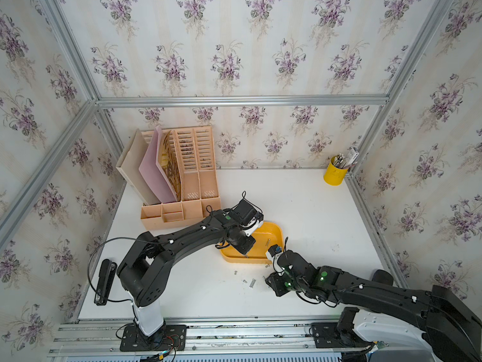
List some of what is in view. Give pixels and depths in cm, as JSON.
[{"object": "pink folder", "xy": [157, 183], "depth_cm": 95.1}, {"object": "beige folder", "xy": [130, 163], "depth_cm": 84.8}, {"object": "yellow pen holder cup", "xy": [334, 175], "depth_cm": 111.5}, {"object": "pens in cup", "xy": [346, 162], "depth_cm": 109.2}]
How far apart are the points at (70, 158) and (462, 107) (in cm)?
129.7
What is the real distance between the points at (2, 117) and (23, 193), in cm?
19.8
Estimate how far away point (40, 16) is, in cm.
70.2
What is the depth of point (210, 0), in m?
0.744
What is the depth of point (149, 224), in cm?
96.0
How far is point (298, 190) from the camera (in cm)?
115.3
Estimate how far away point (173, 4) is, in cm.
74.5
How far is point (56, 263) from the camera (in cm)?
77.0
